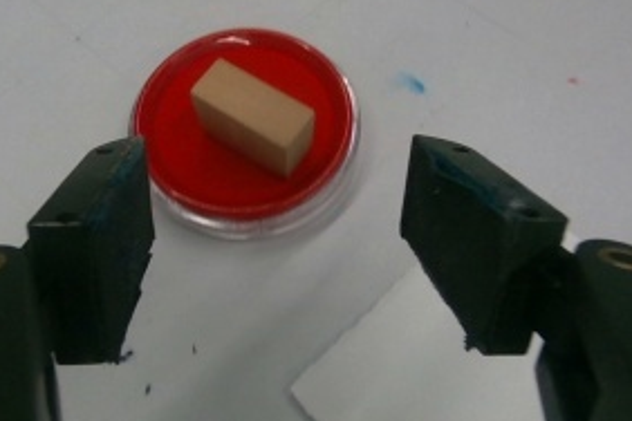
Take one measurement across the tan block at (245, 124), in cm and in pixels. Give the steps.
Physical span: about 2.2 cm
Opposite edges: (233, 145), (269, 86)
Span in the image = sqrt((269 - 233)^2 + (145 - 86)^2) = 69 px
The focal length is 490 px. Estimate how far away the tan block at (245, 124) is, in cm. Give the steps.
Distance from the camera = focal length * physical span / span in the image = 490 * 2.2 / 69 = 15.6 cm
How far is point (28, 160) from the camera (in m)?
0.18
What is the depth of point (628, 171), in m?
0.17
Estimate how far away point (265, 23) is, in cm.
20.3
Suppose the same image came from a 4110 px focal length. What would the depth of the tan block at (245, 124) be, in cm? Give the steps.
Distance from the camera = focal length * physical span / span in the image = 4110 * 2.2 / 69 = 131.0 cm
